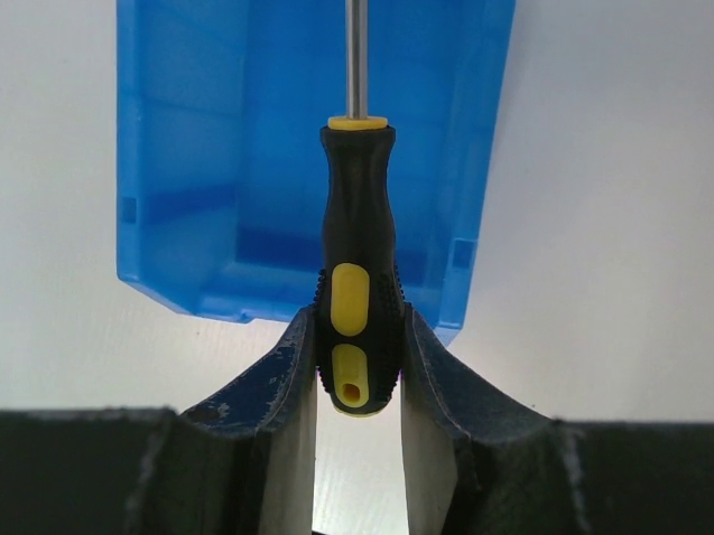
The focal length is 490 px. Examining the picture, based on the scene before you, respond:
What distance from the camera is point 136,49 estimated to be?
0.192 metres

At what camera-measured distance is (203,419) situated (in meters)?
0.072

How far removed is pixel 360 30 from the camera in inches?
4.71

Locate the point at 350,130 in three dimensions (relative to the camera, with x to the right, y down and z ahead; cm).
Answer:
(-0.2, -3.4, 11.9)

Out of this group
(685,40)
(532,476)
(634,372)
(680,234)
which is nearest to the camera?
(532,476)

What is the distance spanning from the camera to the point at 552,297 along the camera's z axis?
308mm

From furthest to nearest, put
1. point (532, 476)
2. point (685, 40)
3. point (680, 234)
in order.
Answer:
point (680, 234), point (685, 40), point (532, 476)

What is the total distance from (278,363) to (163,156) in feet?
0.507

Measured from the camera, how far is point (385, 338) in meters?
0.131

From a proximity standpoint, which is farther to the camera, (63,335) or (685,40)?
(63,335)

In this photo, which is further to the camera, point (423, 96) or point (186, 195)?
point (423, 96)

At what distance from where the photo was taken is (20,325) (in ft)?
1.172

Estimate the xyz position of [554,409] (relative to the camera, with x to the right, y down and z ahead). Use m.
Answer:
(0.133, 0.096, 0.325)

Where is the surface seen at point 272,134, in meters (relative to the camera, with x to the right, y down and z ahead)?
(-0.052, -0.083, 0.302)

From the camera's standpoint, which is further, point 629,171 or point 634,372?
point 634,372

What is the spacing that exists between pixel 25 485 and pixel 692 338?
361mm

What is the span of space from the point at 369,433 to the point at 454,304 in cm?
17.8

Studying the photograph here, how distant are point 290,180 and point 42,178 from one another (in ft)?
0.572

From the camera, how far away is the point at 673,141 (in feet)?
0.914

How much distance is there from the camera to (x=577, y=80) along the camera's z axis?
0.277m

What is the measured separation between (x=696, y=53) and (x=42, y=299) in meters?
0.449

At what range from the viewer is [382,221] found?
0.126 m

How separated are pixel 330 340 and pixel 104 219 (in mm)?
267
